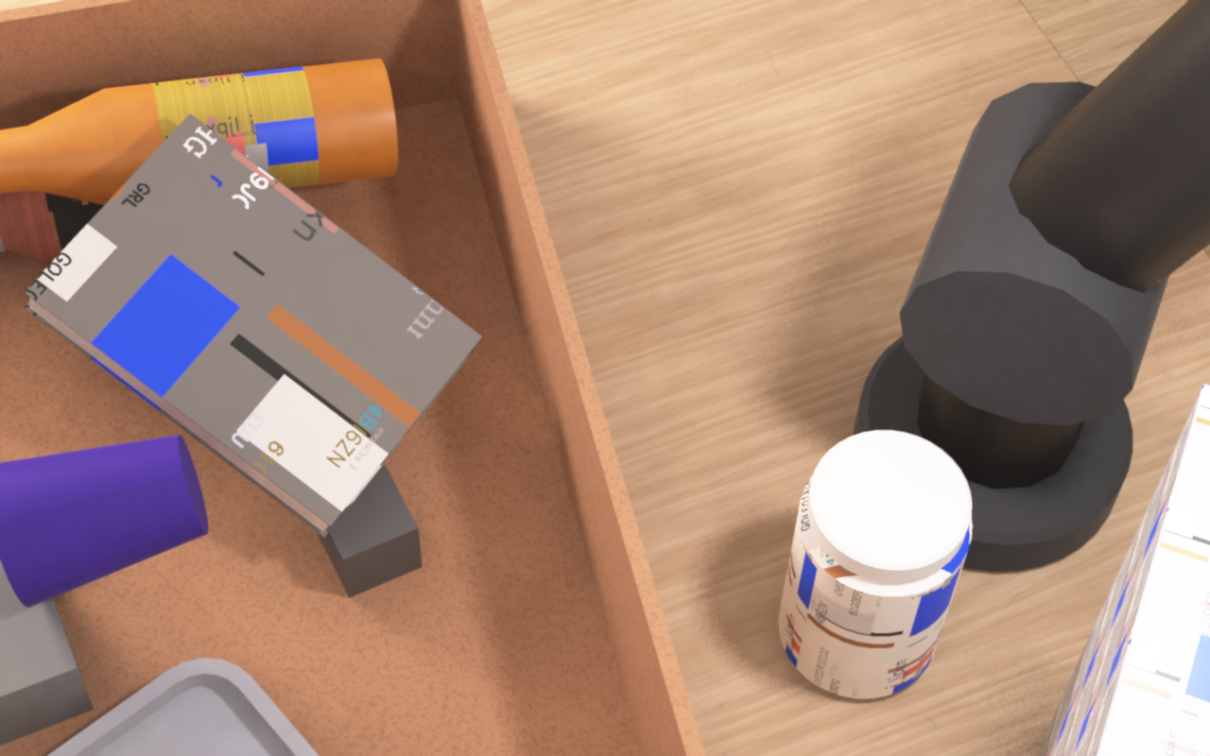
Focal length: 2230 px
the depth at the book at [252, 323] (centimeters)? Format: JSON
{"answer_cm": 104.0}
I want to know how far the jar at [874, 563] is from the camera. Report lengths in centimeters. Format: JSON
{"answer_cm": 93.6}
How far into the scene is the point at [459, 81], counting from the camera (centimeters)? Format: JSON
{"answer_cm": 120.7}
